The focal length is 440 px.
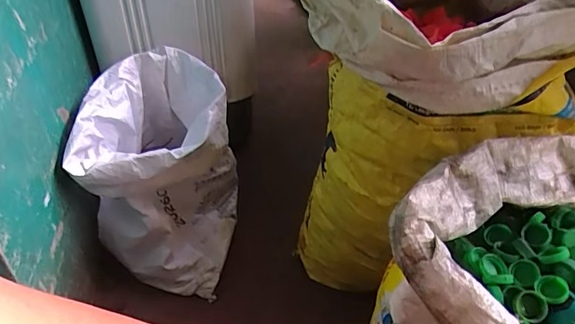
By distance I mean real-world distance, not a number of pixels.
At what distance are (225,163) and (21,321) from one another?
76.9 cm

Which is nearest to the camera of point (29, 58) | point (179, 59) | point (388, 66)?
point (388, 66)

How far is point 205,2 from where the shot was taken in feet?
2.546

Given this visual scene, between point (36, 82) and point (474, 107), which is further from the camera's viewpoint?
point (36, 82)

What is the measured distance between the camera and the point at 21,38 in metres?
0.627

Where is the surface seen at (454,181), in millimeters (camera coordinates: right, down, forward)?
(186, 22, 485)

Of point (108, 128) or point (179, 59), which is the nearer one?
point (108, 128)

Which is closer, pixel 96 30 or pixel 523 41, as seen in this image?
pixel 523 41

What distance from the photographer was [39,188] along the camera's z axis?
672 millimetres

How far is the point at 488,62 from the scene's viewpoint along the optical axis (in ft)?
1.320

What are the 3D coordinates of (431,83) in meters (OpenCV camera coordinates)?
(0.142, -0.078, 0.428)

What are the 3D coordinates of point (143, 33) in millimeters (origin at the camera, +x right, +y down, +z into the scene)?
(-268, -240, 826)

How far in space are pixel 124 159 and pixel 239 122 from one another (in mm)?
450

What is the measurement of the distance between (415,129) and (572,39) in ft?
0.640

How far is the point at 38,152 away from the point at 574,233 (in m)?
0.721

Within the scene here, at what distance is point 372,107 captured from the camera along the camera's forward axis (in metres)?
0.600

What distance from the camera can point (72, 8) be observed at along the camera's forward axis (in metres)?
0.801

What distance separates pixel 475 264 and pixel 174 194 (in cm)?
62.1

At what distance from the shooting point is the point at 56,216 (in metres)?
0.705

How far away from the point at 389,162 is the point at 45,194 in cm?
51.9

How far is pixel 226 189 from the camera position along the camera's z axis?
3.373 feet

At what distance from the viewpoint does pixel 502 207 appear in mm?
514

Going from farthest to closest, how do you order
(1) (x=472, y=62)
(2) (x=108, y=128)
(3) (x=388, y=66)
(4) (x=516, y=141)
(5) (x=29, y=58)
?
(2) (x=108, y=128) > (5) (x=29, y=58) > (4) (x=516, y=141) > (3) (x=388, y=66) > (1) (x=472, y=62)
